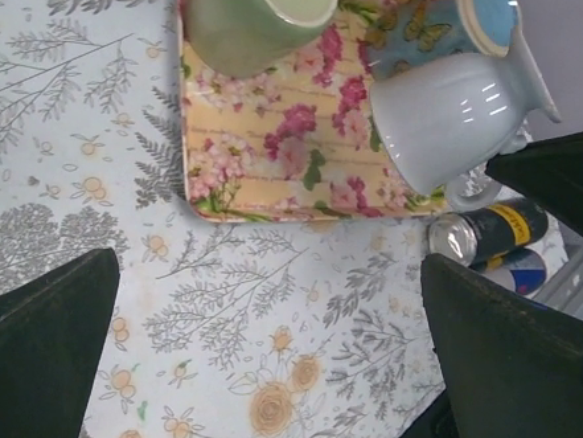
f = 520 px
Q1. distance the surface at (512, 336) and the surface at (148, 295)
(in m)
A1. Estimated: 0.303 meters.

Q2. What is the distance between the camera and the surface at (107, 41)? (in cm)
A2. Depth: 35.2 centimeters.

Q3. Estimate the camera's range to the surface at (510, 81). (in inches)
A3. 12.0 inches, roughly.

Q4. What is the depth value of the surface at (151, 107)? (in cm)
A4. The surface at (151, 107) sits about 36.9 centimeters away.

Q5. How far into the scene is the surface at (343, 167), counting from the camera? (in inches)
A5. 18.5 inches from the camera.

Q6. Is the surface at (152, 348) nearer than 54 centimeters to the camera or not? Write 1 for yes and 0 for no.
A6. 1

